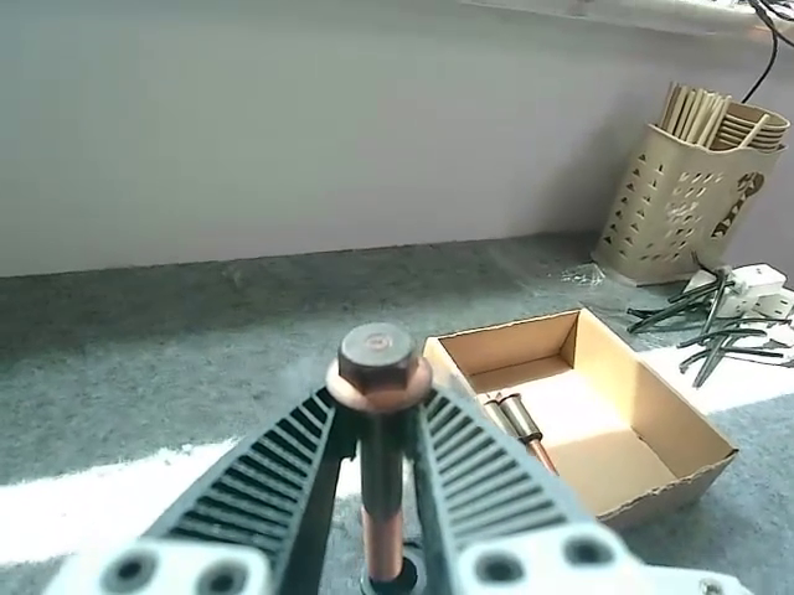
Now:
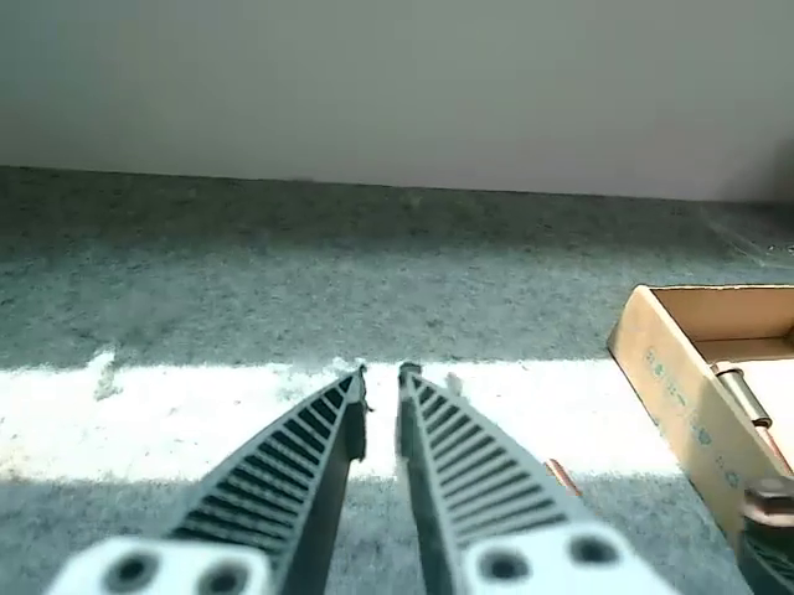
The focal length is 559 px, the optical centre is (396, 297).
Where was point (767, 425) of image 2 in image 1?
[539, 438]
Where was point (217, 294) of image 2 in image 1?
[33, 404]
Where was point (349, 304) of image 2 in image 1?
[175, 391]
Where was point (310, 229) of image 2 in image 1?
[131, 319]
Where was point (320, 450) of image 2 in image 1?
on the gripper
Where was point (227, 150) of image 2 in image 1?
[34, 248]
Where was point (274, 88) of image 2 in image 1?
[76, 186]
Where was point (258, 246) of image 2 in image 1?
[76, 344]
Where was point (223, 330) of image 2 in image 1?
[43, 442]
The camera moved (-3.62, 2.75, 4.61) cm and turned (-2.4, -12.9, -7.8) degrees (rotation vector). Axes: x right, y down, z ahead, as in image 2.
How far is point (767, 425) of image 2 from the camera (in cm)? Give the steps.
Same point in image 1: (539, 438)
Lens distortion: small
With the camera's turn undone = (539, 438) rotated by (2.4, 12.9, 7.8) degrees = (660, 452)
Parallax in x = 660 − 767 = -107 px
Pixels from centre = 660 − 396 = 264 px
Depth = (focal length × move right − pixels from centre × move ahead) / parallax = (559 × (-3.62) − 264 × 4.61) / (-107) = (-2023.58 − 1217.04) / (-107) = -3240.62 / (-107) = 30.3 cm
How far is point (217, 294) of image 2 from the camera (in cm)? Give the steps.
Same point in image 1: (33, 404)
Lens distortion: small
With the camera's turn undone = (33, 404) rotated by (2.4, 12.9, 7.8) degrees = (185, 333)
Parallax in y = 333 − 294 = 39 px
Pixels from centre = 333 − 297 = 36 px
Depth = (focal length × move down − pixels from centre × move ahead) / parallax = (559 × 2.75 − 36 × 4.61) / 39 = (1537.25 − 165.96) / 39 = 1371.29 / 39 = 35.2 cm
